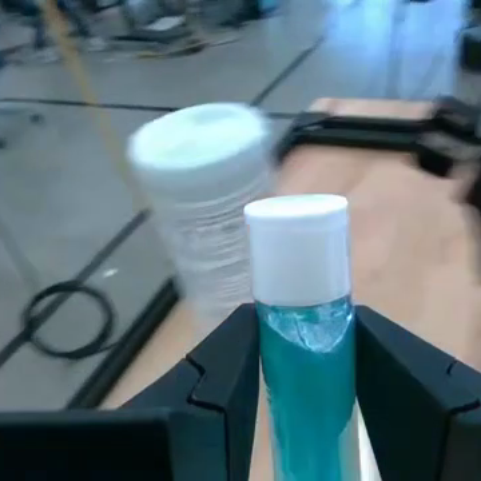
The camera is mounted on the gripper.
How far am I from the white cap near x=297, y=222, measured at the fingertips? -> 34 millimetres
